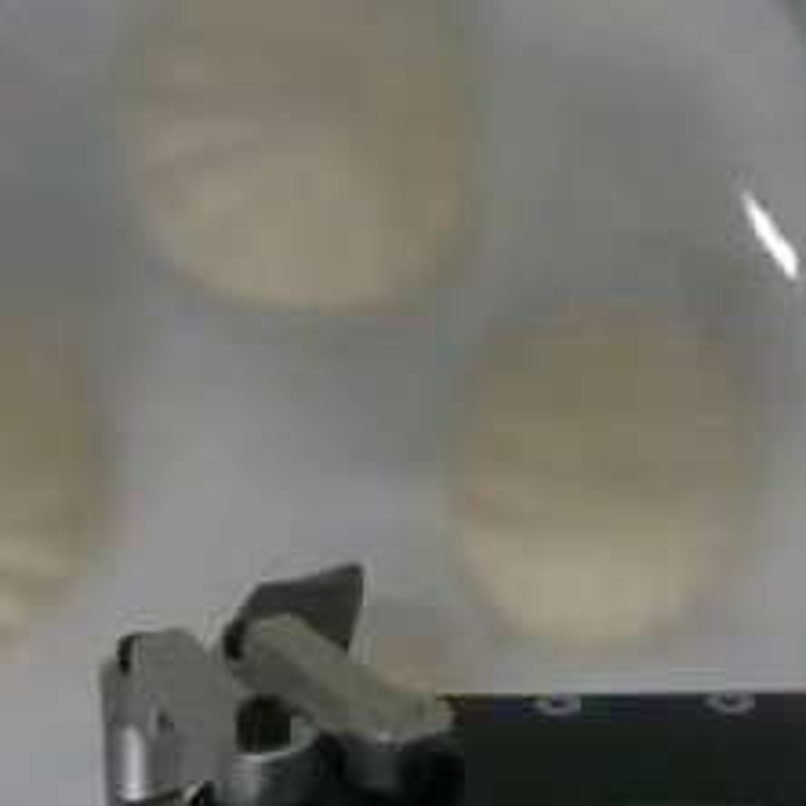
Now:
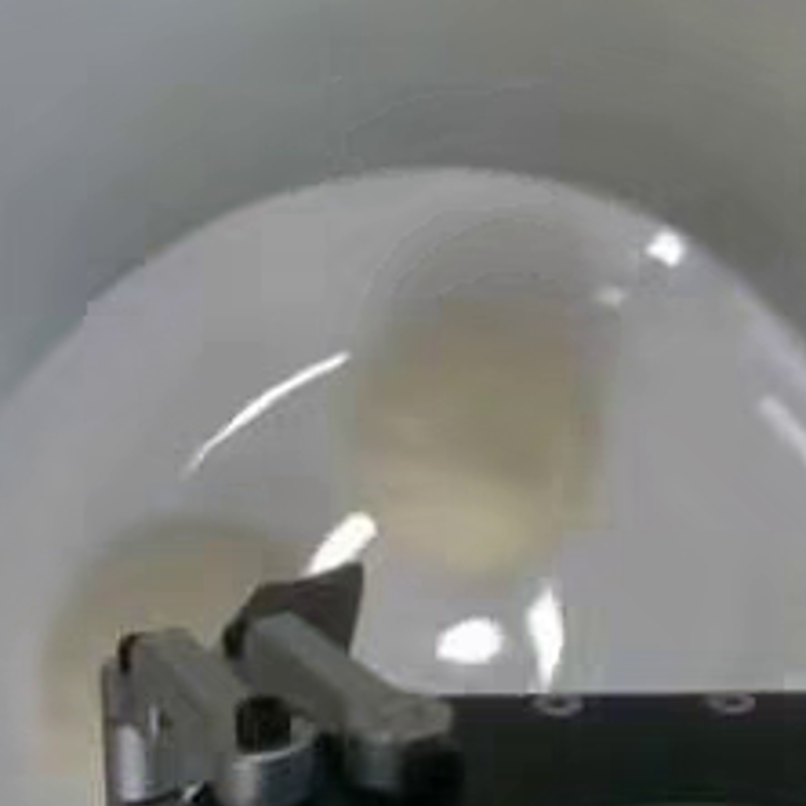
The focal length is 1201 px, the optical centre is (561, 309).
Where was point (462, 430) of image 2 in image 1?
[299, 119]
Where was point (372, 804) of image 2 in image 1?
on the gripper
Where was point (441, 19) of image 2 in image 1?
out of view
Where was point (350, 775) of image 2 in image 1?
on the gripper
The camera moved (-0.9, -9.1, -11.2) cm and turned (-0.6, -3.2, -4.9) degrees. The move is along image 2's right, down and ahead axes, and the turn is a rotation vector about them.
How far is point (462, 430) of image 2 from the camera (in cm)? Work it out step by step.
In image 1: (299, 119)
Lens distortion: small
With the camera's turn undone = (299, 119) rotated by (0.6, 3.2, 4.9) degrees = (386, 89)
Shift in y = 89 − 430 = -341 px
Pixels from centre = 89 − 309 = -220 px
Depth = (focal length × move down − pixels from centre × move ahead) / shift = (1201 × (-9.1) − (-220) × (-11.2)) / (-341) = (-10929.1 − 2464) / (-341) = -13393.1 / (-341) = 39.3 cm
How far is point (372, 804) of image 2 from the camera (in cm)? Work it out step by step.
In image 1: it moves with the camera, so can't triangulate
Depth by eye ≈ 14.9 cm
